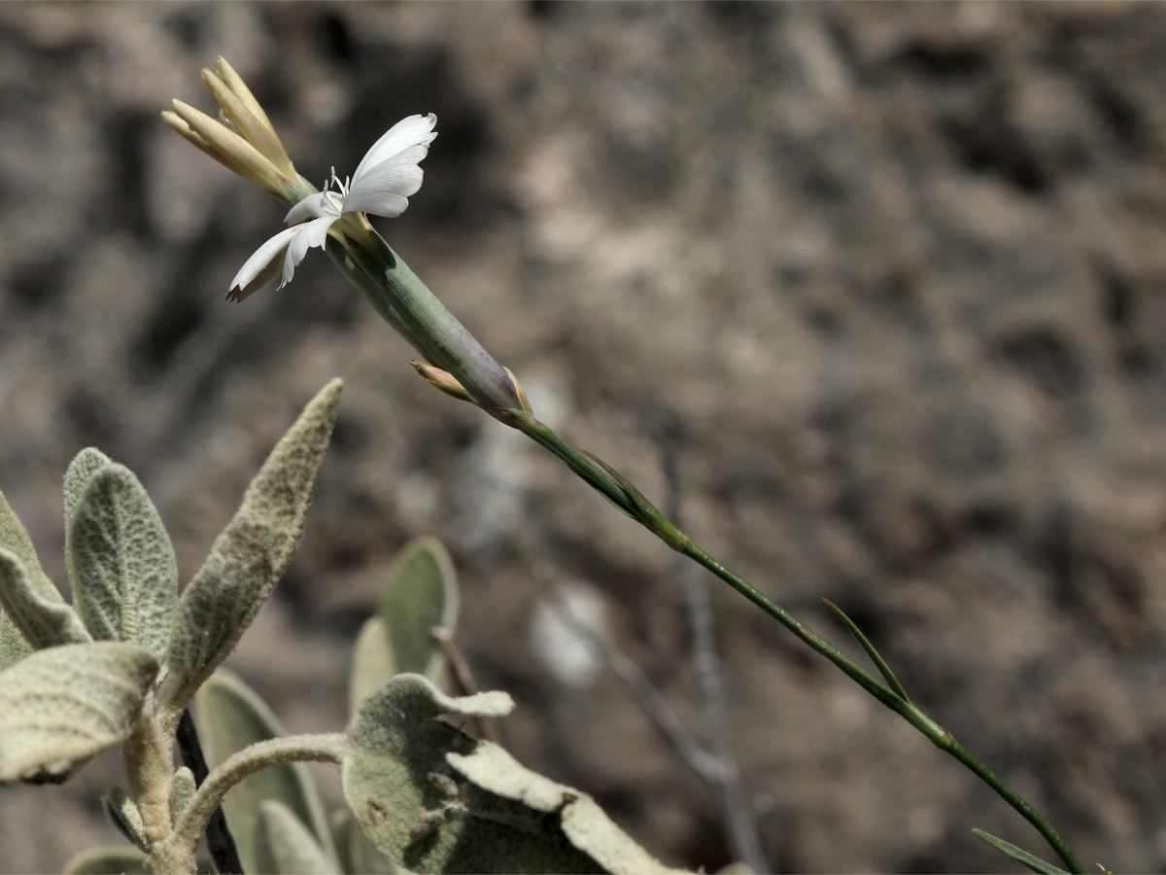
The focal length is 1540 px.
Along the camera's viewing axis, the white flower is 12.4 cm out.
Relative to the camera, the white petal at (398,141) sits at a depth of 12.9 cm.
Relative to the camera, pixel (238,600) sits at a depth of 11.4 cm.
